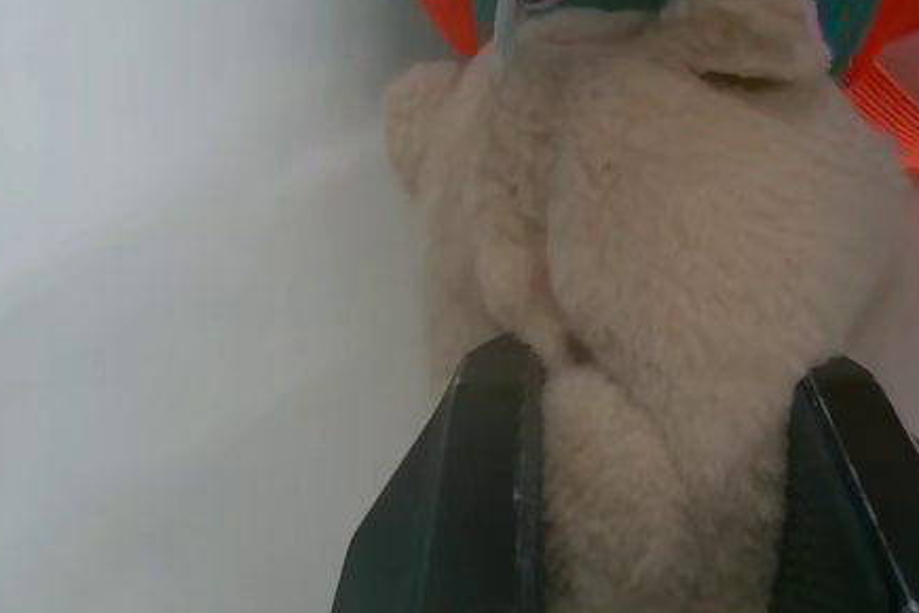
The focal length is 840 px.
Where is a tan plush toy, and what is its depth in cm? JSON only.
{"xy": [662, 335], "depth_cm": 8.1}
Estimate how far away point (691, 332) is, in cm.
8.0
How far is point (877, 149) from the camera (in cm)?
9.5
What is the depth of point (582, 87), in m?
0.092
